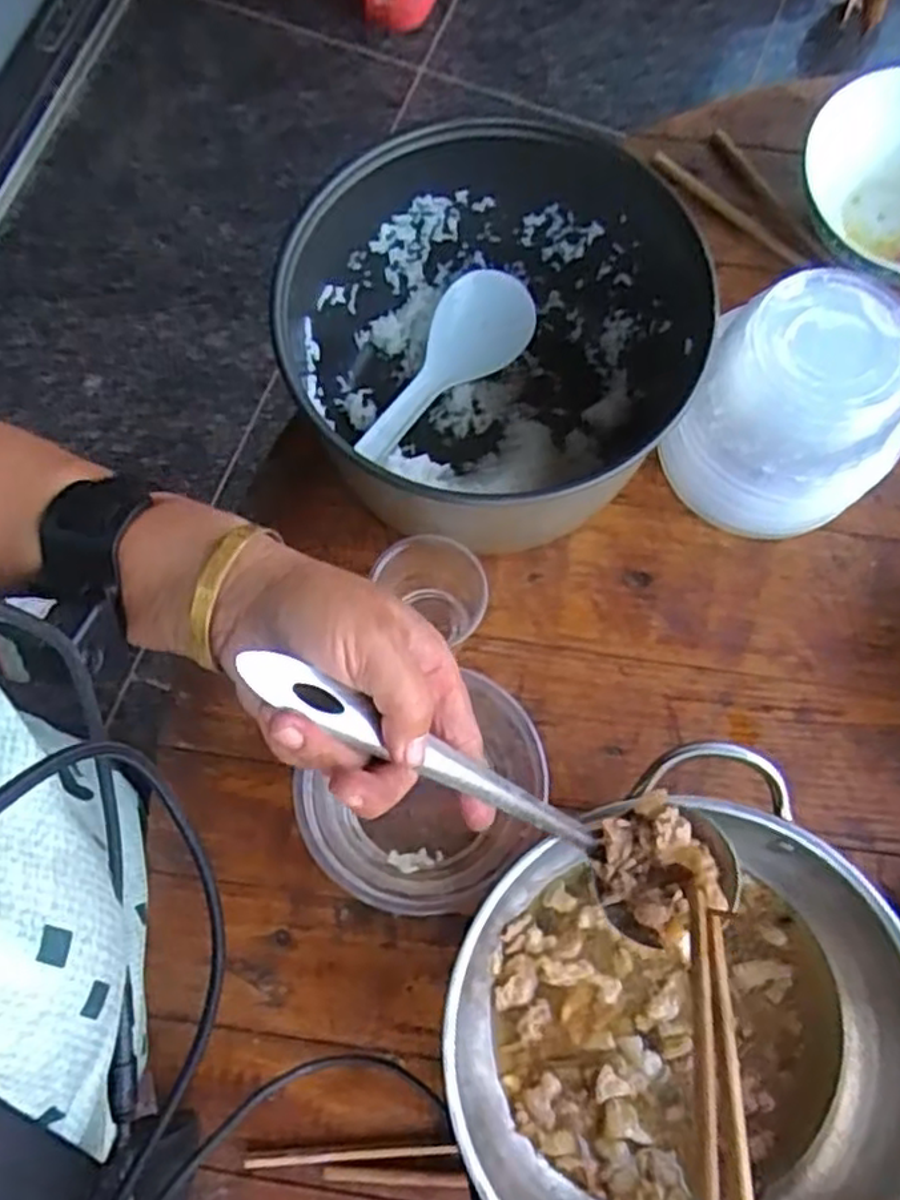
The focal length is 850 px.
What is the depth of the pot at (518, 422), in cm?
52.2
